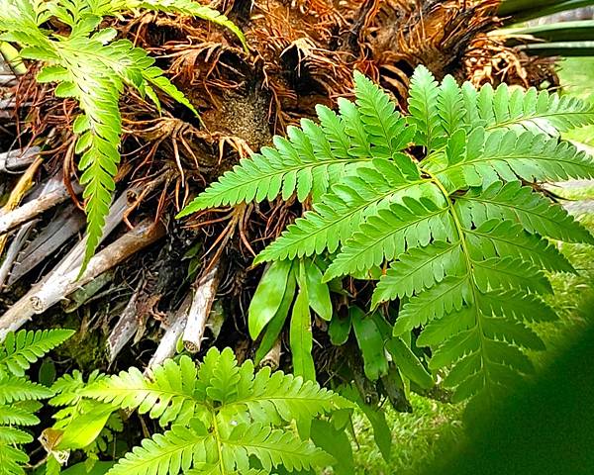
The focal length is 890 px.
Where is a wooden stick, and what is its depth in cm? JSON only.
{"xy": [107, 230], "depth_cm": 104.6}
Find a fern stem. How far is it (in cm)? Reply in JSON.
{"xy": [468, 265], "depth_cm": 83.0}
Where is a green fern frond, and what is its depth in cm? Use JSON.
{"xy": [279, 170], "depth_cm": 92.6}
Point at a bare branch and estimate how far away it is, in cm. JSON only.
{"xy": [201, 309], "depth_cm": 100.3}
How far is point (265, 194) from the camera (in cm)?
91.0
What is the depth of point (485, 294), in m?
0.810
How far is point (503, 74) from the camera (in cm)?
124.6
